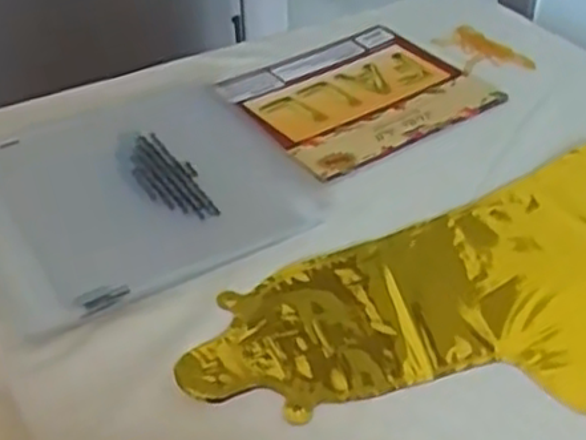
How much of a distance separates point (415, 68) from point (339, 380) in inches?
14.49

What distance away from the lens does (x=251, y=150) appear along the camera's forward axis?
0.638 metres

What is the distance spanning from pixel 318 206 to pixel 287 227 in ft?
0.110

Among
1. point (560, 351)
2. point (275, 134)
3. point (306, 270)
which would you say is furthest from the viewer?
point (275, 134)

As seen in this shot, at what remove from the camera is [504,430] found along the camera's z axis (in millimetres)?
428

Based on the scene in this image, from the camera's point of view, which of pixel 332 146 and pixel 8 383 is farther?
pixel 332 146

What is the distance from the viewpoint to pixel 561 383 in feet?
1.484

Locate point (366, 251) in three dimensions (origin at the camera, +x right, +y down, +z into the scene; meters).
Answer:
(0.048, 0.021, 0.551)

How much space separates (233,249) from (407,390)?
0.501ft

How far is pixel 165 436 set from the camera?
44.2cm

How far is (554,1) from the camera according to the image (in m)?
1.038

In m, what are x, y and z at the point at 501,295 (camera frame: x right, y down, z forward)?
(0.123, 0.045, 0.493)

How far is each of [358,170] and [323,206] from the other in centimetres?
5.3

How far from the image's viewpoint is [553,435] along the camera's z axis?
0.424m

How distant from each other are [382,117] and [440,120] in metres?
0.048

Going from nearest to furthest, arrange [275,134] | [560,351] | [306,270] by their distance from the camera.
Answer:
[560,351]
[306,270]
[275,134]

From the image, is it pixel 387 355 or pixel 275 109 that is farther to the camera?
pixel 275 109

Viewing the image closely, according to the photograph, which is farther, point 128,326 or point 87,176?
point 87,176

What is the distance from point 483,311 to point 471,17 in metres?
0.474

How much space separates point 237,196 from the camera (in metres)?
0.593

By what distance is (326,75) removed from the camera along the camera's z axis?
0.743 m

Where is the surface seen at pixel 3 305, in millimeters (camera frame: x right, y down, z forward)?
(-174, 51, 526)

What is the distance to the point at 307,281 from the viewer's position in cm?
53.1
